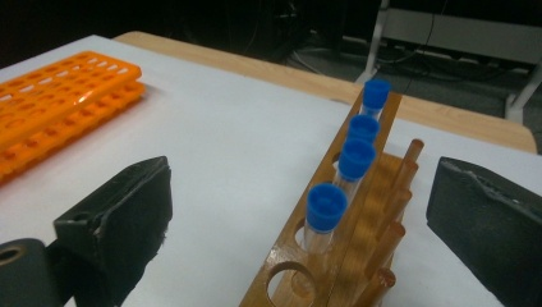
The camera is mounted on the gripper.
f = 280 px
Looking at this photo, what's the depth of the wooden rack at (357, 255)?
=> The camera is 21.1 centimeters from the wooden rack at (357, 255).
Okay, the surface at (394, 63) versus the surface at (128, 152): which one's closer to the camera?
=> Pretty sure it's the surface at (128, 152).
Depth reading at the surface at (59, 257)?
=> 5.6 centimeters from the camera.
